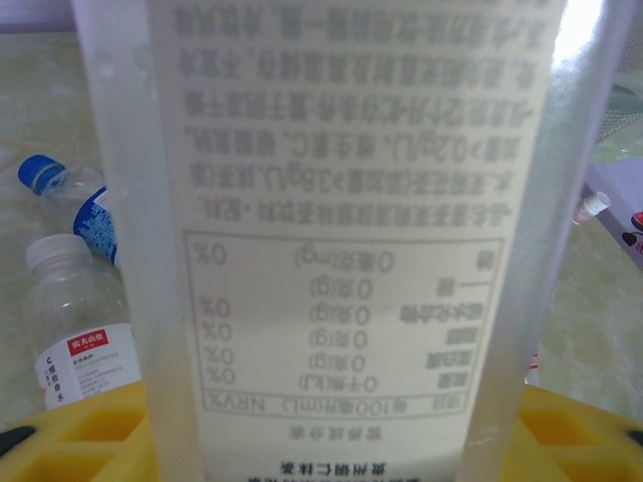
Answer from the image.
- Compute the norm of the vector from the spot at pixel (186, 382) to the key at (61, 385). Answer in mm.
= key not visible
- Please tell me the depth of the blue-capped bottle as seen from the camera. Answer in mm.
= 309
- From this vantage point, how far off is the spot at pixel (74, 86)? Answer in mm.
= 408
- Locate a white-capped bottle and estimate the distance from the camera (mm).
= (75, 320), 307 mm
